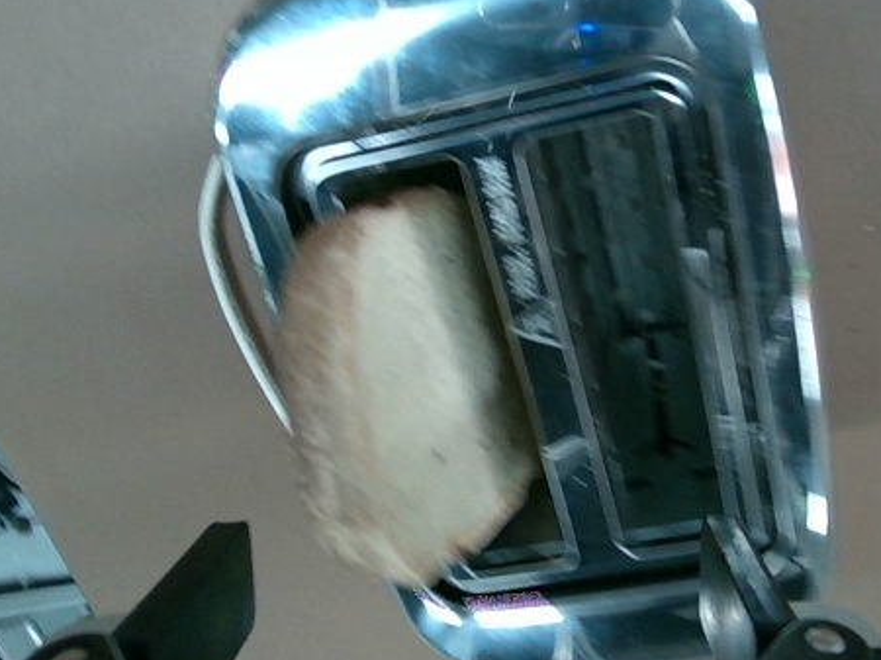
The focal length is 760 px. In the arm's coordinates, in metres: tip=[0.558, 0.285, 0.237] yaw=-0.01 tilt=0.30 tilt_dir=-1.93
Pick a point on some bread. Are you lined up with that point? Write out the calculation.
Bread: at (412, 431)
Going straight down, the gripper lands at: (514, 386)
Gap right in the image ≈ -0.022 m
Gap up in the image ≈ 0.006 m (measured parallel to the ground, though from here the point appears below the landing spot)
Image right, in the arm's axes = (cos(yaw), sin(yaw)) = (cos(-0.01), sin(-0.01)) = (1.000, -0.010)
Image up, in the arm's axes = (-sin(yaw), cos(yaw)) = (0.010, 1.000)
Move = gap right × image right + gap up × image up = -0.022 × (1.000, -0.010) + 0.006 × (0.010, 1.000) = (-0.022, 0.006) m
Target = tip + move = (0.558, 0.285) + (-0.022, 0.006) = (0.536, 0.291) m
Length of the move = √((-0.022)² + 0.006²) = 0.023 m
Lined up (within 0.02 m)? 0.023 ≥ 0.02, so no
